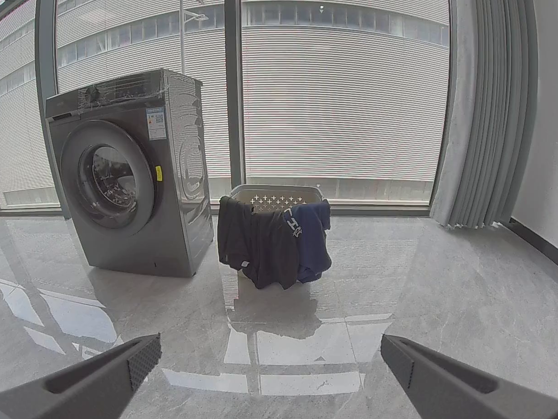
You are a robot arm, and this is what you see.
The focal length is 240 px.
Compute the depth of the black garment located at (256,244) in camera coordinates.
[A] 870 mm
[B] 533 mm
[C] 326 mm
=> [A]
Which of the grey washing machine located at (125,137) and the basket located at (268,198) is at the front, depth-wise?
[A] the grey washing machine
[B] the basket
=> [A]
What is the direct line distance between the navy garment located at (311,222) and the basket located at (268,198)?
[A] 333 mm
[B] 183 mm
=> [A]
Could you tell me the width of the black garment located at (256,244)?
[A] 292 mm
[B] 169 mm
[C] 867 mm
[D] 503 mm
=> [A]
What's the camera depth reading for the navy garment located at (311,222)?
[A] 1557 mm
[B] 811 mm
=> [B]
